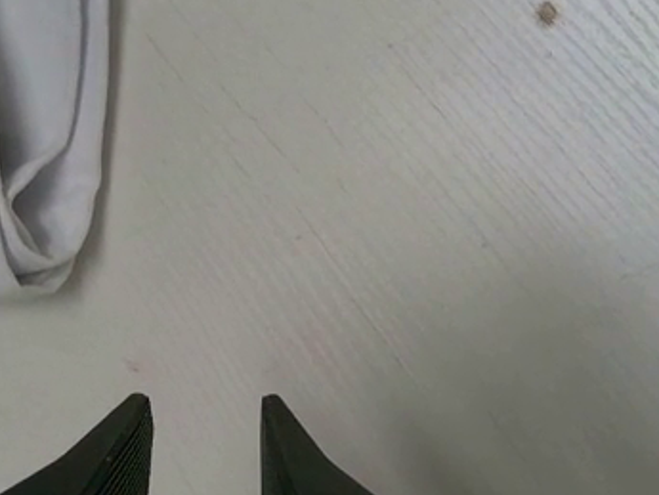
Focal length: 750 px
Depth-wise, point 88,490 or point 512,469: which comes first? point 88,490
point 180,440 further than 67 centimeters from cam no
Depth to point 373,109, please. approximately 24.2 centimeters
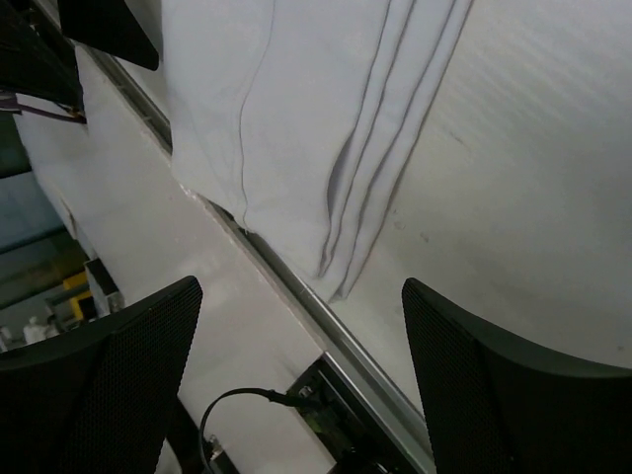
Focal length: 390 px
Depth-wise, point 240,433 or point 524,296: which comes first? point 524,296
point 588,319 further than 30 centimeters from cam no
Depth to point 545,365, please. approximately 6.9 centimeters
